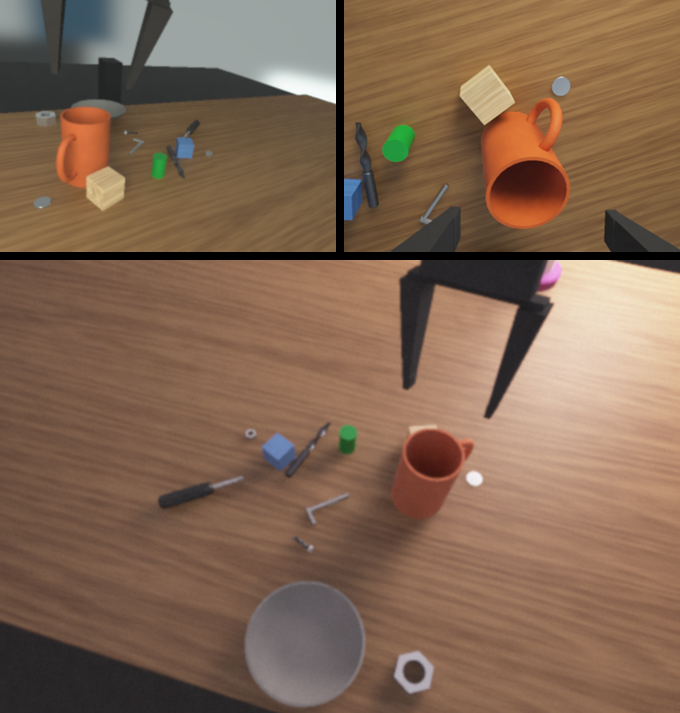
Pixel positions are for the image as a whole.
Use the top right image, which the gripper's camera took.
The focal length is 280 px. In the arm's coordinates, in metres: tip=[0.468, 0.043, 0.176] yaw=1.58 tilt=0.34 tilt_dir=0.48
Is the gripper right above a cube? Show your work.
Cube: pixel (486, 95)
Where the gripper would land: (502, 121)
Error right in the picture ≈ -0.019 m
Error up in the picture ≈ 0.041 m
Picture right, in the arm's axes = (cos(yaw), sin(yaw)) = (cos(1.58), sin(1.58)) = (-0.009, 1.000)
Picture up, in the arm's axes = (-sin(yaw), cos(yaw)) = (-1.000, -0.009)
Move = error right × picture right + error up × picture up = -0.019 × (-0.009, 1.000) + 0.041 × (-1.000, -0.009) = (-0.041, -0.019) m
Goal = tip + move = (0.468, 0.043) + (-0.041, -0.019) = (0.427, 0.024) m
Length of the move = √((-0.041)² + (-0.019)²) = 0.045 m
Lined up (within 0.02 m)? 0.045 ≥ 0.02, so no
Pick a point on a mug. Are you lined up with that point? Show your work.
Mug: pixel (527, 181)
Where the gripper would land: (502, 121)
Error right in the picture ≈ 0.023 m
Error up in the picture ≈ -0.055 m
Picture right, in the arm's axes = (cos(yaw), sin(yaw)) = (cos(1.58), sin(1.58)) = (-0.009, 1.000)
Picture up, in the arm's axes = (-sin(yaw), cos(yaw)) = (-1.000, -0.009)
Move = error right × picture right + error up × picture up = 0.023 × (-0.009, 1.000) + (-0.055) × (-1.000, -0.009) = (0.055, 0.023) m
Goal = tip + move = (0.468, 0.043) + (0.055, 0.023) = (0.523, 0.066) m
Length of the move = √(0.055² + 0.023²) = 0.060 m
Lined up (within 0.02 m)? 0.060 ≥ 0.02, so no
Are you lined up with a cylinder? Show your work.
Cylinder: pixel (399, 143)
Where the gripper would land: (502, 121)
Error right in the picture ≈ -0.103 m
Error up in the picture ≈ -0.004 m
Picture right, in the arm's axes = (cos(yaw), sin(yaw)) = (cos(1.58), sin(1.58)) = (-0.009, 1.000)
Picture up, in the arm's axes = (-sin(yaw), cos(yaw)) = (-1.000, -0.009)
Move = error right × picture right + error up × picture up = -0.103 × (-0.009, 1.000) + (-0.004) × (-1.000, -0.009) = (0.005, -0.103) m
Goal = tip + move = (0.468, 0.043) + (0.005, -0.103) = (0.473, -0.060) m
Length of the move = √(0.005² + (-0.103)²) = 0.103 m
Lined up (within 0.02 m)? 0.103 ≥ 0.02, so no
